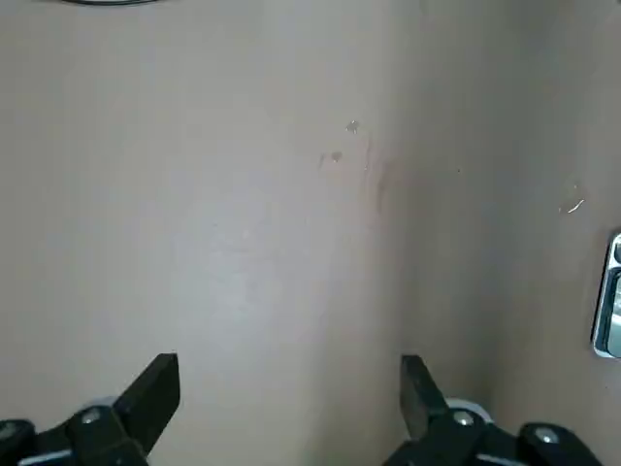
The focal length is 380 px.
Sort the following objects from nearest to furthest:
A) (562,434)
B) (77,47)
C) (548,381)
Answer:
(562,434) → (77,47) → (548,381)

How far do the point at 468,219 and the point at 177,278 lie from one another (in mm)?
481

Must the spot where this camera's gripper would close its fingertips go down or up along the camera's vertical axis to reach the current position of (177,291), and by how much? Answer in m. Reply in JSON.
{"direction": "down", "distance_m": 0.038}

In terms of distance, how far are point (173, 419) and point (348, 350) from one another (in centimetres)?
33.6

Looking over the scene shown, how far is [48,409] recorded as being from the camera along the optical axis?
0.666 metres

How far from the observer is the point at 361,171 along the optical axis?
58.9cm

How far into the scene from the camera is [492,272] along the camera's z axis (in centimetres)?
60.5

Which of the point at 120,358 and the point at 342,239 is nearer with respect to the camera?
the point at 342,239

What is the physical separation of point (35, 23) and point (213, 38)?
0.273 meters

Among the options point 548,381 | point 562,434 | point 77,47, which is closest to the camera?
point 562,434

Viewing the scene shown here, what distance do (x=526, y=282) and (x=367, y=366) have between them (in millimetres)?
293

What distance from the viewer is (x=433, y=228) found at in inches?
23.55

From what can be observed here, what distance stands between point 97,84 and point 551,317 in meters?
0.816

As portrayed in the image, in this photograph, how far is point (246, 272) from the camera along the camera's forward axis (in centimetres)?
61.9

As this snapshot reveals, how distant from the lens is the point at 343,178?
591 millimetres

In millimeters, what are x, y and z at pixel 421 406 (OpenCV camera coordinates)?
(32, 50, 111)

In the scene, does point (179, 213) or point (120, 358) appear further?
point (120, 358)

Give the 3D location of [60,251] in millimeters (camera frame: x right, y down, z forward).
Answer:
(-419, 23, 621)

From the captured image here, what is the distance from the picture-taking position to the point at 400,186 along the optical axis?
1.937 ft

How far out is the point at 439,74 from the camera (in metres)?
0.563

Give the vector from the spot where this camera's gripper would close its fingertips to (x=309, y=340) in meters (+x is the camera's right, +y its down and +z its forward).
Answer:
(0.003, 0.120, 0.476)

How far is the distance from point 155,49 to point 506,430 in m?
0.847

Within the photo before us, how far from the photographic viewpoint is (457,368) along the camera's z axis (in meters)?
0.630

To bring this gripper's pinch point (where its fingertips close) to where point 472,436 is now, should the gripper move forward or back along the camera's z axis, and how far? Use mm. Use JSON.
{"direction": "back", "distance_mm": 67}

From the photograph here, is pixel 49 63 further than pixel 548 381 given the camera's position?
No

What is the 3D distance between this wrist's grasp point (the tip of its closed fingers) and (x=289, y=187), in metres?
0.460

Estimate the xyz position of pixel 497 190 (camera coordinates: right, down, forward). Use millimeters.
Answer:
(290, -75, 586)
